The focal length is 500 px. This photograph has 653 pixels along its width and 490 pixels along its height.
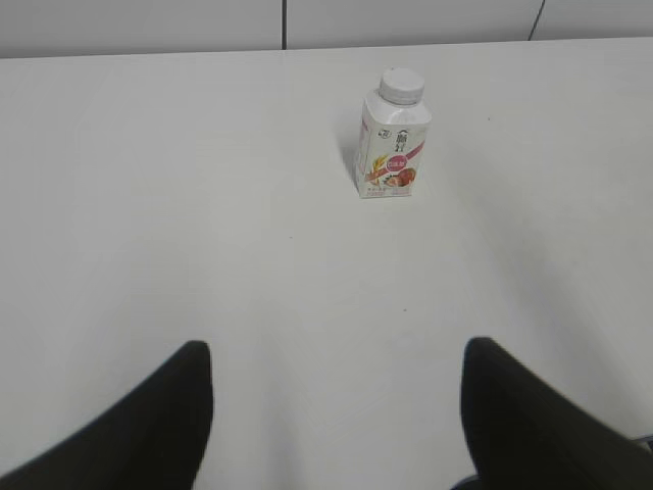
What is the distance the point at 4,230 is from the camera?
1.447 ft

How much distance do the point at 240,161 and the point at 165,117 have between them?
4.58 inches

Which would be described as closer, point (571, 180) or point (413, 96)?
point (413, 96)

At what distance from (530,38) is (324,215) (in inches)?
19.62

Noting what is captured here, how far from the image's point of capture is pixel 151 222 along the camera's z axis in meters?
0.456

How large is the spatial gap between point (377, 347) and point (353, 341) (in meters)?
0.018

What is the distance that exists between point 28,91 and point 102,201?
0.229 meters

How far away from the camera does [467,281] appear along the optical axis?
1.403 feet

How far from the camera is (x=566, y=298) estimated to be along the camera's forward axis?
41.4 cm

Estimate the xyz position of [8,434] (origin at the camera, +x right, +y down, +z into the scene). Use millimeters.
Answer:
(-204, 132, 323)

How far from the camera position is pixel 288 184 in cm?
50.2

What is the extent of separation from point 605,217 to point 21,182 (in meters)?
0.558

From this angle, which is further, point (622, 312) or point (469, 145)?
point (469, 145)

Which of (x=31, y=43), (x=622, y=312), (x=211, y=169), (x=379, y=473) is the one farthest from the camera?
(x=31, y=43)

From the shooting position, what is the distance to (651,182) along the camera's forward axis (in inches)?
20.50

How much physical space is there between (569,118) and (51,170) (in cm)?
57.5

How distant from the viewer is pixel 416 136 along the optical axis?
1.423ft

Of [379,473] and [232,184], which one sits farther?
[232,184]

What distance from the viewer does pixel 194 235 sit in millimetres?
447

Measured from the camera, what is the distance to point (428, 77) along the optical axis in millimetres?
659

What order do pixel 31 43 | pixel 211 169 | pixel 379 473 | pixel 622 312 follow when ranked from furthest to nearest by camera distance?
pixel 31 43, pixel 211 169, pixel 622 312, pixel 379 473

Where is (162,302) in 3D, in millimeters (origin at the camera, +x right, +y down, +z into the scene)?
(-129, 58, 396)

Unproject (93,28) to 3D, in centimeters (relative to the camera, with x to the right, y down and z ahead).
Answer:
(-29.9, -25.7, 64.9)
